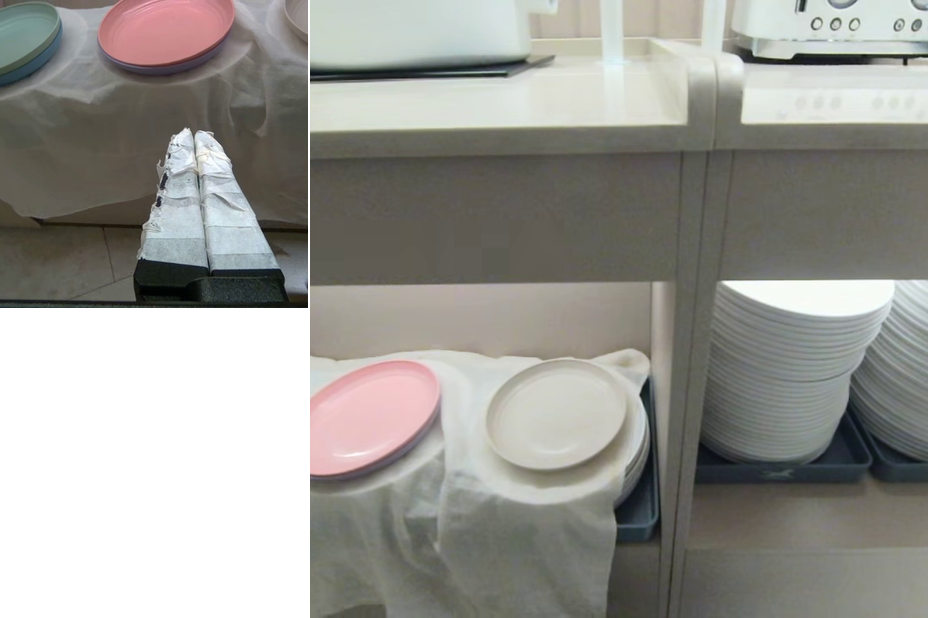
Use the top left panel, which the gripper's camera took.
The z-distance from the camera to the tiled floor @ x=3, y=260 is 32.3 in.
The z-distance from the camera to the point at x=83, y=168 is 17.3 in.
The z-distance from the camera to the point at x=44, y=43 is 16.6 in.
